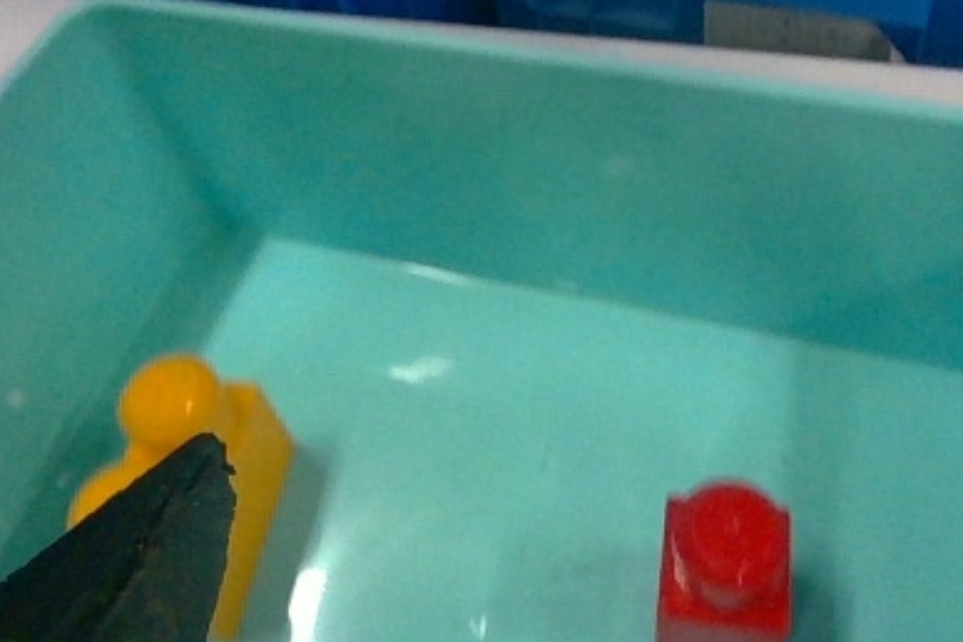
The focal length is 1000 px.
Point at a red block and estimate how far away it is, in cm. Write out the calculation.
Location: (725, 598)
Edges: (660, 570), (789, 580)
Size in pixels = sqrt((789 - 660)^2 + (580 - 570)^2) = 129 px
Real size: about 3.0 cm
Distance = focal length * real size / size in pixels = 1000 * 3.0 / 129 = 23.3 cm
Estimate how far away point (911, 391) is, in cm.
30.3
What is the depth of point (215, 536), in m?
0.09
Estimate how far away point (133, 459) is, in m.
0.26
